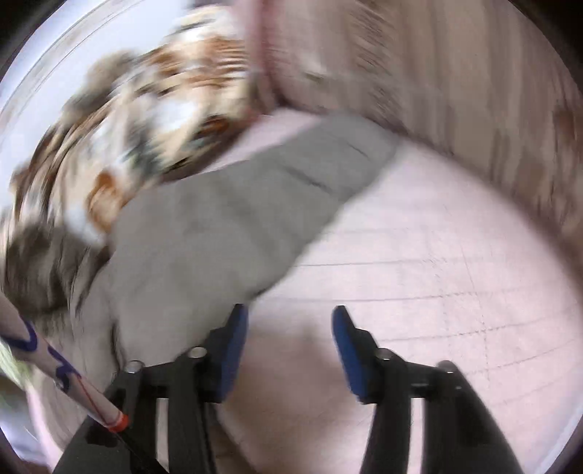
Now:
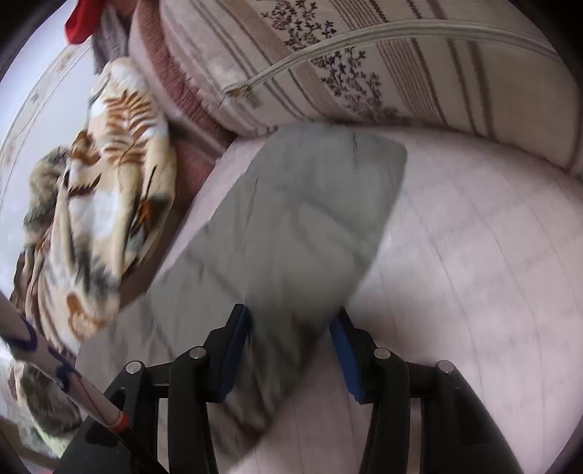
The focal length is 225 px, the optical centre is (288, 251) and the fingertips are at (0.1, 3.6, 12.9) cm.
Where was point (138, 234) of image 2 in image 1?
[201, 139]
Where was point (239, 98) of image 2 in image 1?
[312, 82]
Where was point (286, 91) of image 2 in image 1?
[347, 91]
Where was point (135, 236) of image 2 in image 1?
[198, 139]
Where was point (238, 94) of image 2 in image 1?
[313, 79]
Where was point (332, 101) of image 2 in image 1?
[372, 108]
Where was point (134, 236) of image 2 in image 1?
[197, 139]
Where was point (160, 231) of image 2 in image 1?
[214, 145]
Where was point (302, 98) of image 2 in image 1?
[355, 99]
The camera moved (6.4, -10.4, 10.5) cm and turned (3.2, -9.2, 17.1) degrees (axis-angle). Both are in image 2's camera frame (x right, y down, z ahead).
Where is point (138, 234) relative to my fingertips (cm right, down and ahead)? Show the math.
Match in image 1: (201, 139)
Lens distortion: too large to triangulate
Depth by eye ≈ 25.5 cm
Right of the camera ≈ -20.4 cm
Down from the camera ≈ -2.3 cm
From the fingertips = (right, down, depth) − fingertips = (-20.4, -2.3, 25.5) − (0.1, 3.6, 12.9) = (-20.5, -5.9, 12.6) cm
Would the fingertips close on that exact spot? no
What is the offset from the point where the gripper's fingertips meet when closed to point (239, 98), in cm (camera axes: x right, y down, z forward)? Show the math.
Match in image 1: (312, 82)
Lens distortion: large, but it has little effect on this depth
With the camera's turn undone = (312, 82) rotated by (-3.2, 9.2, -17.1) degrees = (299, 94)
Parallax in x = 299 − 239 = 60 px
Pixels from centre = 299 − 288 = 11 px
Depth = (focal length × move right − pixels from centre × move ahead) ÷ parallax = (225 × 6.4 − 11 × 10.5) ÷ 60 = (1440 − 115.5) ÷ 60 = 1324.5 ÷ 60 = 22.1 cm
Right of the camera ≈ -5.8 cm
Down from the camera ≈ -18.4 cm
From the fingertips = (right, down, depth) − fingertips = (-5.8, -18.4, 22.1) − (0.1, 3.6, 12.9) = (-5.9, -22.0, 9.2) cm
Would the fingertips close on that exact spot? no
